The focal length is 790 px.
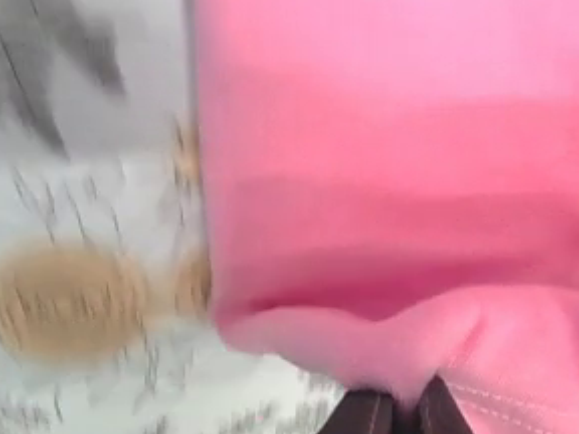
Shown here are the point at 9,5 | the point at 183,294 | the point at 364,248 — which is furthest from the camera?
the point at 183,294

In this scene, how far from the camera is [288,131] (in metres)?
0.177

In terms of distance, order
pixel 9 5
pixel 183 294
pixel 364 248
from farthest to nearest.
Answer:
pixel 183 294
pixel 364 248
pixel 9 5

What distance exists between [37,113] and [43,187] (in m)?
0.018

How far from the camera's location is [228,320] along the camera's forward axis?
201 mm

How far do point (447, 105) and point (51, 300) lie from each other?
0.360 ft

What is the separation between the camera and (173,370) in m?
0.229

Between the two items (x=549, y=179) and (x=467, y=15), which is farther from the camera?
(x=549, y=179)

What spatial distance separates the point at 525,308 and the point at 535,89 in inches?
2.36

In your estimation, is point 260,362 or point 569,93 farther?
point 260,362

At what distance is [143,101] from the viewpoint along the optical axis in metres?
0.181

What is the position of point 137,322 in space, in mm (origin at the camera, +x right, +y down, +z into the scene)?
(-40, 28, 217)

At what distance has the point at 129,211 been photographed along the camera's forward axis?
19.7cm

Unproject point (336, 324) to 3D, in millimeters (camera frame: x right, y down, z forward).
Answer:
(9, 20, 145)

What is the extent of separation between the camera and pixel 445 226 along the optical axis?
0.629ft

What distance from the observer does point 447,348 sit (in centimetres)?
13.9

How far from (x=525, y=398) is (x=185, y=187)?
0.312 feet

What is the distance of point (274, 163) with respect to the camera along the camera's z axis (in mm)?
181

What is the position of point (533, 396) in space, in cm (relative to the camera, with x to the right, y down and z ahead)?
(4.7, 3.5, 14.5)

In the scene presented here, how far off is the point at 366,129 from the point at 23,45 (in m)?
0.072

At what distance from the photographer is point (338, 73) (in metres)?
0.171

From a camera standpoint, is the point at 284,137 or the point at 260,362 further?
the point at 260,362

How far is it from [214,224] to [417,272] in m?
0.051
